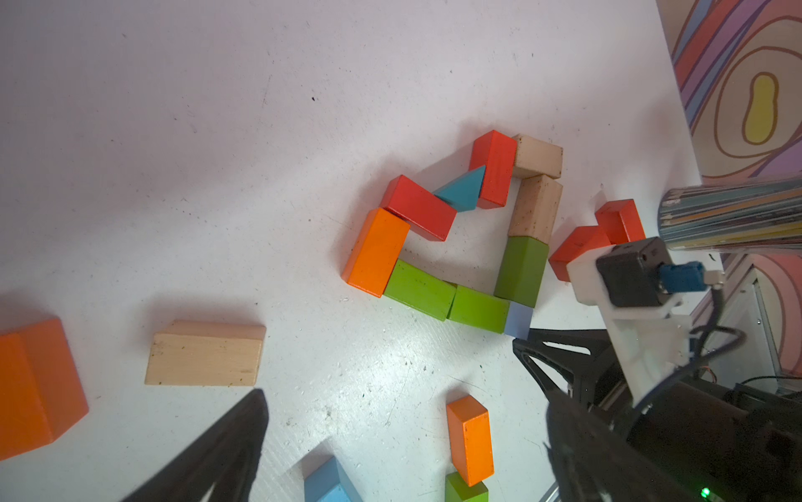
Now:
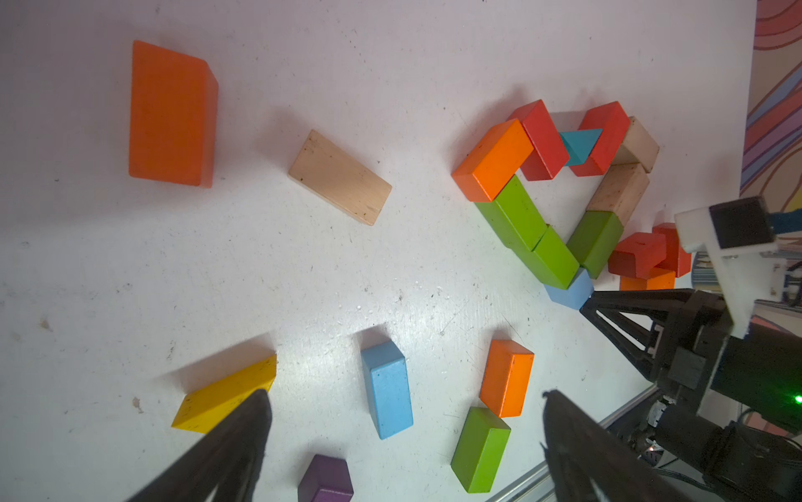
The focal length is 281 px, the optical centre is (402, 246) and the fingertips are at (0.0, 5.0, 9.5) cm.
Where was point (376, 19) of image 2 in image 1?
[203, 176]
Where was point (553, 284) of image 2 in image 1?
[488, 330]
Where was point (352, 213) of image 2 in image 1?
[227, 384]
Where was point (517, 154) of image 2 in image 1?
[394, 238]
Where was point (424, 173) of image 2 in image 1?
[310, 289]
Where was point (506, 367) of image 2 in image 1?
[462, 436]
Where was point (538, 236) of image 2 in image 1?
[448, 302]
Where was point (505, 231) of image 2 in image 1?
[413, 309]
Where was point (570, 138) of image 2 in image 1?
[449, 192]
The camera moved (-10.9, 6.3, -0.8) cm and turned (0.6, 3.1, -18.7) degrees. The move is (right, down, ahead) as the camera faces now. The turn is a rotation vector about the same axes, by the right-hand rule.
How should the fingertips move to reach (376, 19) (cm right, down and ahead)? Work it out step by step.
Match in image 1: (203, 176)
Lens distortion: small
With the camera's turn undone = (203, 176) rotated by (-0.6, -3.1, 18.7) degrees = (215, 112)
Shift in x = 215 - 376 = -161 px
Pixels from centre = 215 - 402 = -187 px
Depth = (focal length * move right - pixels from centre * move ahead) / shift = (281 * (-10.9) - (-187) * (-0.8)) / (-161) = (-3062.9 - 149.6) / (-161) = -3212.5 / (-161) = 20.0 cm
Right of the camera ≈ -1.8 cm
Down from the camera ≈ -15.2 cm
From the fingertips = (right, down, depth) - fingertips = (-1.8, -15.2, 20.0) - (0.0, 5.0, 9.5) = (-1.8, -20.2, 10.5) cm
If I closed now, would that point be between the fingertips? no
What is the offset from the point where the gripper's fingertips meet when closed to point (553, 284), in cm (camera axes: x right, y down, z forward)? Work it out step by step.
Match in image 1: (488, 330)
Lens distortion: small
With the camera's turn undone = (488, 330) rotated by (-0.6, -3.1, 18.7) degrees = (441, 353)
Shift in x = 441 - 553 = -112 px
Pixels from centre = 441 - 402 = 39 px
Depth = (focal length * move right - pixels from centre * move ahead) / shift = (281 * (-10.9) - 39 * (-0.8)) / (-112) = (-3062.9 - (-31.2)) / (-112) = -3031.7 / (-112) = 27.1 cm
Right of the camera ≈ 14.6 cm
Down from the camera ≈ 3.4 cm
From the fingertips = (right, down, depth) - fingertips = (14.6, 3.4, 27.1) - (0.0, 5.0, 9.5) = (14.6, -1.6, 17.6) cm
If I closed now, would that point be between the fingertips? no
